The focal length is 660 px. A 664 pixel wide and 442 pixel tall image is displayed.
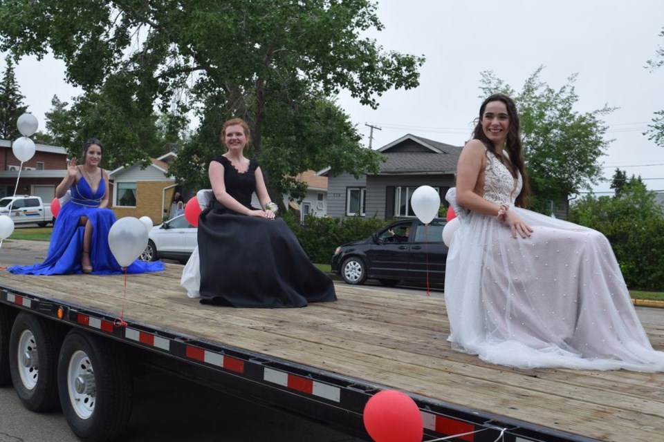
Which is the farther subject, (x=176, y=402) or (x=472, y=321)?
(x=176, y=402)

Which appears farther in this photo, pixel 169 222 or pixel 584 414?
pixel 169 222

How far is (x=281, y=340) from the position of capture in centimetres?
364

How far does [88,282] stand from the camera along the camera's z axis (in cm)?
663

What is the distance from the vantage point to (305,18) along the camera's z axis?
1689 cm

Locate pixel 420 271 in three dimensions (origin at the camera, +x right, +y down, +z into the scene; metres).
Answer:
(2.07, 1.17, 15.45)

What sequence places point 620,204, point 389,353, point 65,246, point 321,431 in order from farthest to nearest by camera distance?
1. point 620,204
2. point 65,246
3. point 321,431
4. point 389,353

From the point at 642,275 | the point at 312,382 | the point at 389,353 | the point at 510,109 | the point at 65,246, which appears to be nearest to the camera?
the point at 312,382

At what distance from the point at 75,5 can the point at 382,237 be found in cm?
1114

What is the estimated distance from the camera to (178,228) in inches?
758

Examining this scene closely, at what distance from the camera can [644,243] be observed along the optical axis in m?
17.0

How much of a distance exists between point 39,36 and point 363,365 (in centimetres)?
1981

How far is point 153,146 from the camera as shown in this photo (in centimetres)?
7188

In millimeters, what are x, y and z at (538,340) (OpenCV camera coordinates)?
(1086, 631, 3486)

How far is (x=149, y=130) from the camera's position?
70.6 meters

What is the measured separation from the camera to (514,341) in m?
3.46

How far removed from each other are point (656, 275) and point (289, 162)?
10.4m

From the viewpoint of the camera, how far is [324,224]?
2119 cm

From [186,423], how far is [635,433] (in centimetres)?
384

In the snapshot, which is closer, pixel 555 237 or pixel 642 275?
pixel 555 237

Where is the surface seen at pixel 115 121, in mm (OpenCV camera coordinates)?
(-6741, -3086, 20609)

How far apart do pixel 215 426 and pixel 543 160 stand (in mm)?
23005

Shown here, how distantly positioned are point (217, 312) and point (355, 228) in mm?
16010
